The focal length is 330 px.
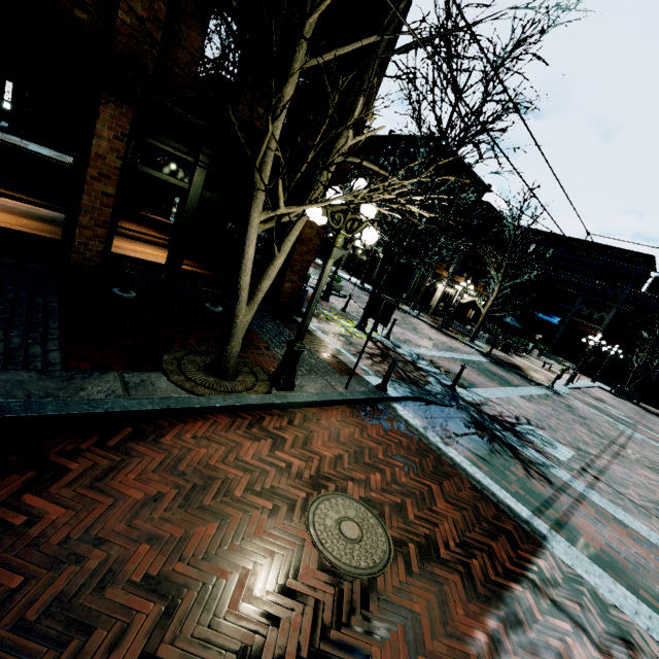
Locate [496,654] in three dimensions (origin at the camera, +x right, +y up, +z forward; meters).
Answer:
(1.55, -3.00, 3.04)

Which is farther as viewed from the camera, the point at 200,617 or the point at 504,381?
the point at 504,381

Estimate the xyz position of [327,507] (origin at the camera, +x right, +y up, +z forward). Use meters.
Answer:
(-0.02, -2.10, 3.89)

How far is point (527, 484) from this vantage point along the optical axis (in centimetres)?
641

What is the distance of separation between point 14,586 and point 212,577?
1.29 m

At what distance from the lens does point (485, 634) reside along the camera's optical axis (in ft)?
10.4

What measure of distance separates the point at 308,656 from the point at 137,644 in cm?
121

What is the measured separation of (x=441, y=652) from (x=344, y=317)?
441 inches

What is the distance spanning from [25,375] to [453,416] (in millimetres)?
8159

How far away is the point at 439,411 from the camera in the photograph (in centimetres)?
822

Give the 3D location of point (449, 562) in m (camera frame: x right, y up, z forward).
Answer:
(1.40, -2.72, 3.84)

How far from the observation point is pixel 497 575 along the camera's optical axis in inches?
156

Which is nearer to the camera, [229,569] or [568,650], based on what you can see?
[229,569]

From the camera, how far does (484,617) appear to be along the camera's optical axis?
335 cm

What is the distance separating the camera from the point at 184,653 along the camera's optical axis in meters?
2.21

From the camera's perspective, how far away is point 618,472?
30.5ft

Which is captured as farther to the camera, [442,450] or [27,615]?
[442,450]

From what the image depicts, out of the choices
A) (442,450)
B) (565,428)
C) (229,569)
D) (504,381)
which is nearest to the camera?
(229,569)

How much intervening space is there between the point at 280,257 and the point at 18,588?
446 cm

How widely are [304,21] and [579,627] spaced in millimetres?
7411

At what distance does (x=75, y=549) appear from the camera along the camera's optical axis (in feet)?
8.28

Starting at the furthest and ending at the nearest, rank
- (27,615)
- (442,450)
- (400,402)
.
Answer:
1. (400,402)
2. (442,450)
3. (27,615)

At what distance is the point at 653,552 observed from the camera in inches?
231
